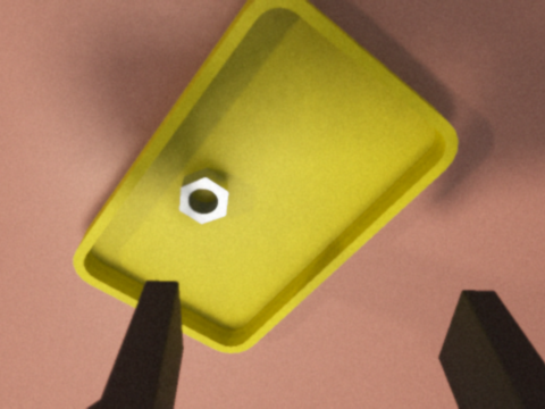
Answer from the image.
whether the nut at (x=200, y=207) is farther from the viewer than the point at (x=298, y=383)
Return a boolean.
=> False
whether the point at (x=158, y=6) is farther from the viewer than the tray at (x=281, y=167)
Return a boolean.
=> False
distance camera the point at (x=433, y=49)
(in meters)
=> Estimated at 0.125 meters.
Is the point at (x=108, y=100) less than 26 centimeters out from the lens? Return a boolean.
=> True
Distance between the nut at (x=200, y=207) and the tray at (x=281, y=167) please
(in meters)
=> Roughly 0.026 meters.
